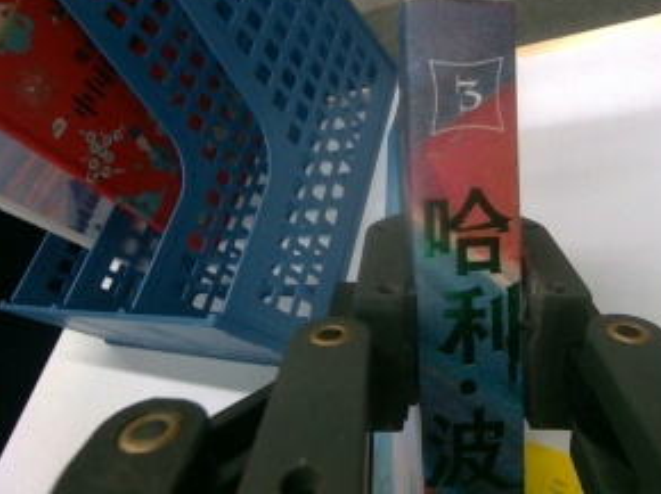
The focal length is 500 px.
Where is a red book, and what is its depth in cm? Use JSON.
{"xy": [17, 64], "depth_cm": 27.2}
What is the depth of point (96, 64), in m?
0.312
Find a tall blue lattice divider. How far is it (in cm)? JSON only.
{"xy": [235, 37], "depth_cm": 27.5}
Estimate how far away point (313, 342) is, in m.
0.069
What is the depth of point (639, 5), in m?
1.204
